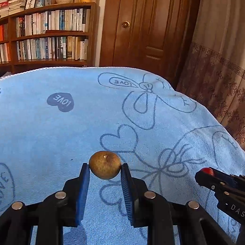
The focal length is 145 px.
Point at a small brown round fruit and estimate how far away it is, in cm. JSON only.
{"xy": [105, 168], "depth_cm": 11.8}
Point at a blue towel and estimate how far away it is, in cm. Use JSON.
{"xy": [49, 133], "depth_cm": 24.9}
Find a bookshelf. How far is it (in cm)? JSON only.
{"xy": [49, 36], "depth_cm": 102.4}
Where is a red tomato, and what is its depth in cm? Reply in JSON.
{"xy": [207, 171], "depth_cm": 17.0}
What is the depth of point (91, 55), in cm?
113.5
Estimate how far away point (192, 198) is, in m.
0.18
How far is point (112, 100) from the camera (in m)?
0.34
